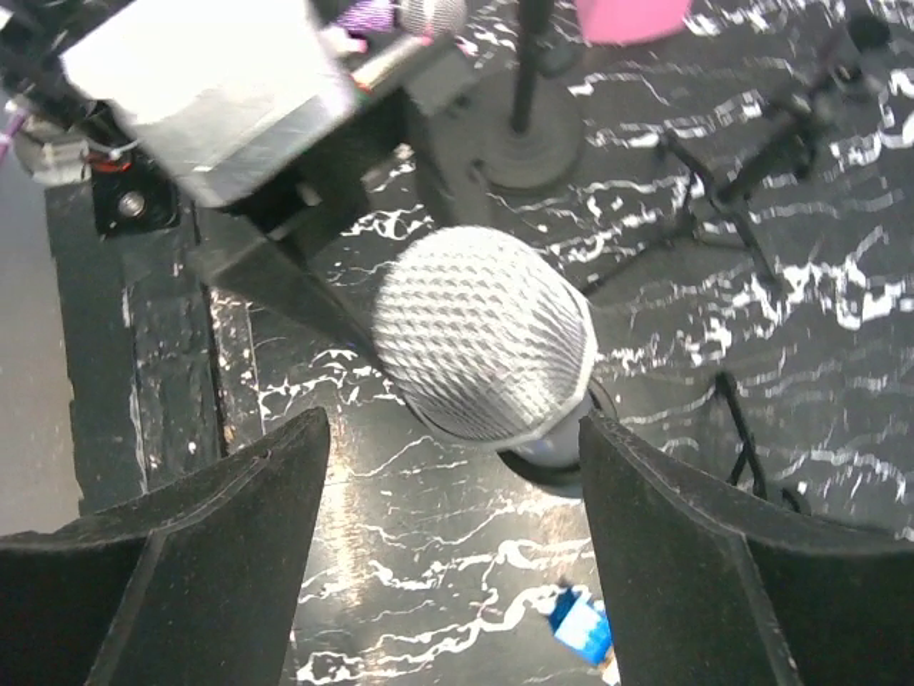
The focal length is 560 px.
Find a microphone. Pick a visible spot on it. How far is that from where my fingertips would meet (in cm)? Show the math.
Where the fingertips would meet: at (452, 423), depth ≈ 14.9 cm
Microphone: at (483, 335), depth ≈ 12.0 cm
Ahead = object depth − fingertip depth = 12.0 − 14.9 = -2.9 cm
Right of the fingertips ≈ 0.7 cm
Down from the fingertips ≈ -2.3 cm
Distance = √(ahead² + right² + down²) = √((-2.9)² + 0.7² + (-2.3)²) = 3.8 cm
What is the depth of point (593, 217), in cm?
47.9
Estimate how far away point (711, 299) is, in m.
0.469
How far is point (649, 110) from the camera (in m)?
0.492
